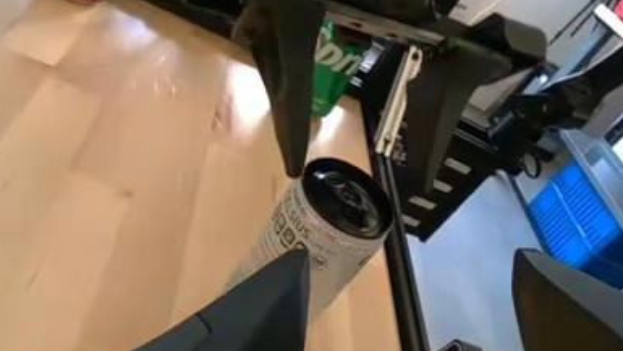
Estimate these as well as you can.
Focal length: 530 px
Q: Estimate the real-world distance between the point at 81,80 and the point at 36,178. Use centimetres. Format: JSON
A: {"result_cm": 12.8}
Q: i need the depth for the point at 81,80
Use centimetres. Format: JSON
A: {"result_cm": 47.7}
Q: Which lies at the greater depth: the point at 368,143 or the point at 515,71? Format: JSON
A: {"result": "point at 368,143"}
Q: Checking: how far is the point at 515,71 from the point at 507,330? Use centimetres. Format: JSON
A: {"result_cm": 194.5}
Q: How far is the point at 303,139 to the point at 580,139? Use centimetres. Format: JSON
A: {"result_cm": 308.2}
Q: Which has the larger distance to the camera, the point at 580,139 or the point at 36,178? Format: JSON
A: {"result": "point at 580,139"}
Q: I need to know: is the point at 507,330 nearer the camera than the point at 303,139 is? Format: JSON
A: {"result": false}
